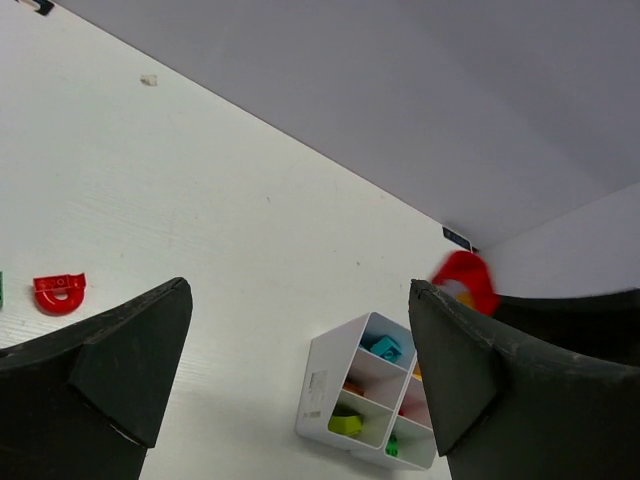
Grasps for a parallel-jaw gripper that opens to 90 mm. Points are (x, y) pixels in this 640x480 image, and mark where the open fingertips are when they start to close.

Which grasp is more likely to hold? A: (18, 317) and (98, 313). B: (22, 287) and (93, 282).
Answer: B

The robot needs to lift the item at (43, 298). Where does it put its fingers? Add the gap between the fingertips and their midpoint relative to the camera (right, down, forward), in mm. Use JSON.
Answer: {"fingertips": [[17, 295], [97, 282]], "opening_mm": 76, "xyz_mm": [-279, 50, 429]}

